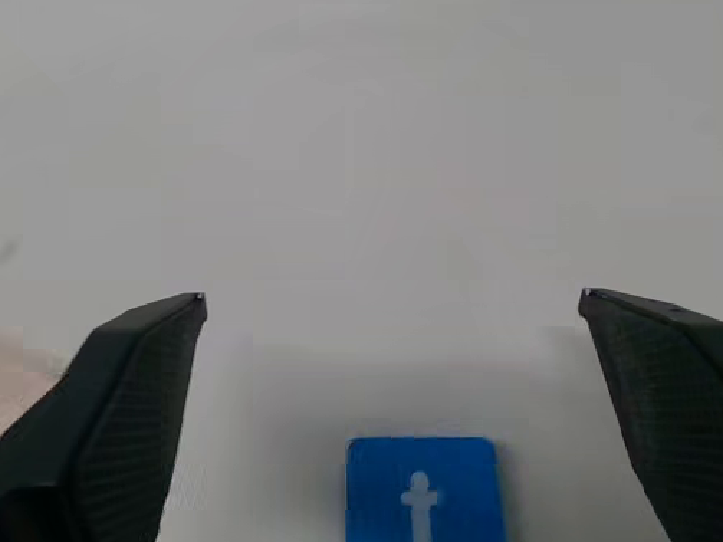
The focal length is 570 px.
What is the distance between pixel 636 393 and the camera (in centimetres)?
8.8

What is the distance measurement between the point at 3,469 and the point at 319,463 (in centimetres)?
6.8

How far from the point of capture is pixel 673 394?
78 millimetres

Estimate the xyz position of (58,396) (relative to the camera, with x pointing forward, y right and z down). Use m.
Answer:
(0.064, -0.035, 0.014)

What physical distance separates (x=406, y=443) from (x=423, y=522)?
15mm

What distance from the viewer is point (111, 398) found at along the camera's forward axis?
64mm

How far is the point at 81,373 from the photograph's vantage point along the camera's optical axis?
0.219 feet

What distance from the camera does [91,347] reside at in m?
0.072

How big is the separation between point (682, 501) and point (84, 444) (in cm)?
7.4

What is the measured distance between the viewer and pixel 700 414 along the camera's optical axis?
0.237 feet

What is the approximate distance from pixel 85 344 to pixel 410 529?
0.069 metres

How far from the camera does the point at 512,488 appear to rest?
115 mm

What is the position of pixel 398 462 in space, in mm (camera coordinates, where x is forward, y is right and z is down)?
(114, 7, 38)

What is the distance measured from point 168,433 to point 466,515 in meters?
0.058

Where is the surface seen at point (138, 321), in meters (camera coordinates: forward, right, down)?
(0.080, -0.032, 0.007)

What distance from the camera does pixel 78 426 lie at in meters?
0.060

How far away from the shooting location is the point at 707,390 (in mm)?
71

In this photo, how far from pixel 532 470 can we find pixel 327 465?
4.1 cm
